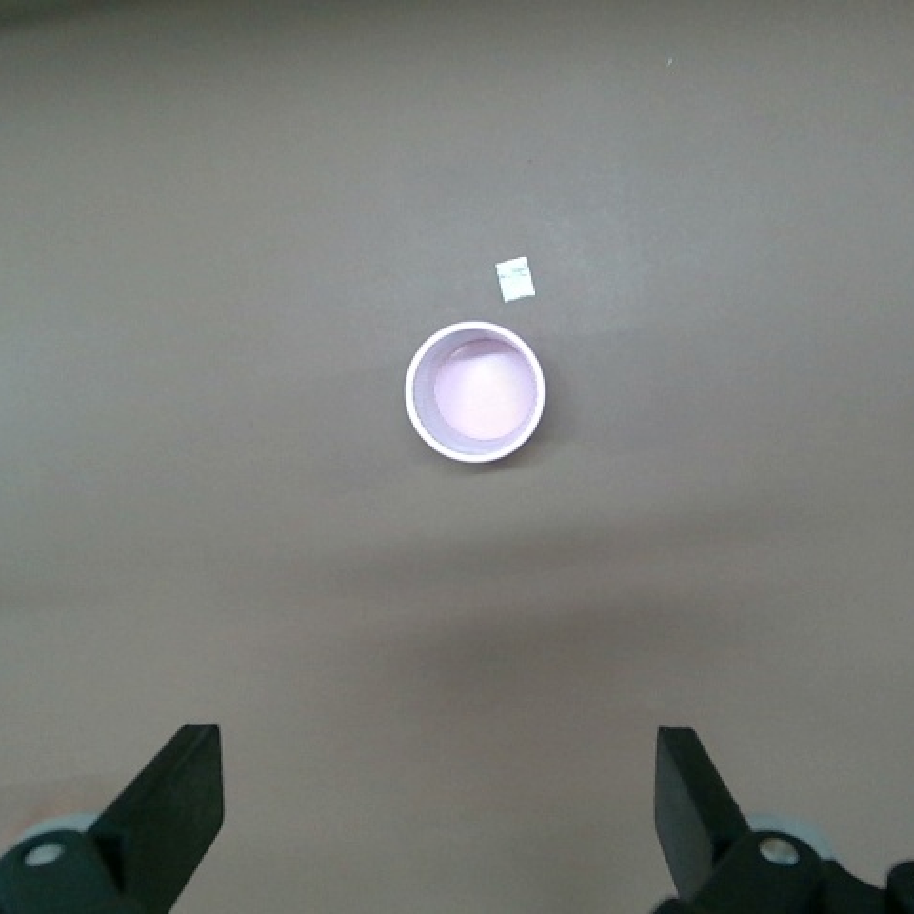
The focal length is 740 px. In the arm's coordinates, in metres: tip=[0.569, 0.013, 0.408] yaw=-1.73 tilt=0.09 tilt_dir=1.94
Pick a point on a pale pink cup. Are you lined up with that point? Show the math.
Pale pink cup: at (473, 395)
Spot straight below the gripper: (516, 474)
Offset right in the picture ≈ -0.031 m
Offset up in the picture ≈ 0.062 m
Picture right, in the arm's axes = (cos(yaw), sin(yaw)) = (cos(-1.73), sin(-1.73)) = (-0.159, -0.987)
Picture up, in the arm's axes = (-sin(yaw), cos(yaw)) = (0.987, -0.159)
Move = offset right · picture right + offset up · picture up = -0.031 · (-0.159, -0.987) + 0.062 · (0.987, -0.159) = (0.066, 0.021) m
New position = tip + move = (0.569, 0.013) + (0.066, 0.021) = (0.635, 0.034) m
Length of the move = √(0.066² + 0.021²) = 0.069 m
Lined up (within 0.02 m)? 0.069 ≥ 0.02, so no
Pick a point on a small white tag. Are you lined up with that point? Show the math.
Small white tag: at (516, 282)
Spot straight below the gripper: (516, 474)
Offset right in the picture ≈ 0.003 m
Offset up in the picture ≈ 0.145 m
Picture right, in the arm's axes = (cos(yaw), sin(yaw)) = (cos(-1.73), sin(-1.73)) = (-0.159, -0.987)
Picture up, in the arm's axes = (-sin(yaw), cos(yaw)) = (0.987, -0.159)
Move = offset right · picture right + offset up · picture up = 0.003 · (-0.159, -0.987) + 0.145 · (0.987, -0.159) = (0.143, -0.026) m
New position = tip + move = (0.569, 0.013) + (0.143, -0.026) = (0.712, -0.013) m
Length of the move = √(0.143² + (-0.026)²) = 0.145 m
Lined up (within 0.02 m)? 0.145 ≥ 0.02, so no
